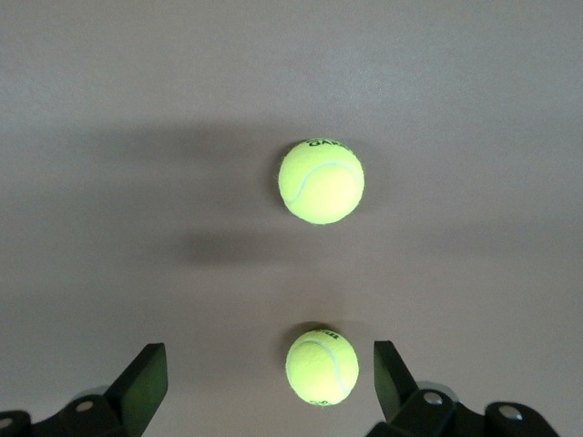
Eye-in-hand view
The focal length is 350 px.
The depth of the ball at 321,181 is 10.0 inches.
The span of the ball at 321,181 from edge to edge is 2.6 inches.
